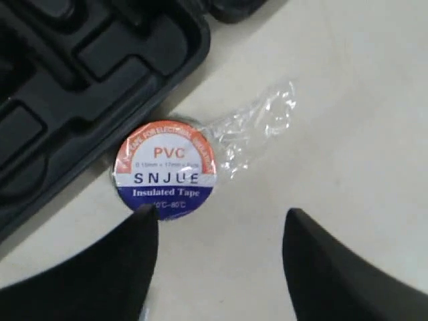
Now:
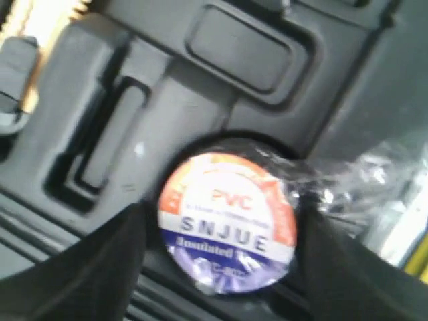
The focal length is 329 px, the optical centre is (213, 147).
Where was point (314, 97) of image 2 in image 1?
out of view
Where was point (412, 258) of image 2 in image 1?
out of view
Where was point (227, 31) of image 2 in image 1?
out of view
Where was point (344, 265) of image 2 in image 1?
on the gripper
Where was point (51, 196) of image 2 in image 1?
out of view
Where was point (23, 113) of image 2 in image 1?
out of view
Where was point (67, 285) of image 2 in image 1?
on the gripper
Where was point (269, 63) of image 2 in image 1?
out of view
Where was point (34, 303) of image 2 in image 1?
on the gripper
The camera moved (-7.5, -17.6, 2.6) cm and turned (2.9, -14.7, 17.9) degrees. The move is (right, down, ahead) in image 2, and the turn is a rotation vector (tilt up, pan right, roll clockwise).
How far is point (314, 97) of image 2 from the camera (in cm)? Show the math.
Match in image 1: out of view, so can't triangulate
Depth by eye ~ 12.3 cm
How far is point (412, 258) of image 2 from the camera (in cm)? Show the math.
Match in image 1: out of view, so can't triangulate
Depth by eye ~ 12.1 cm
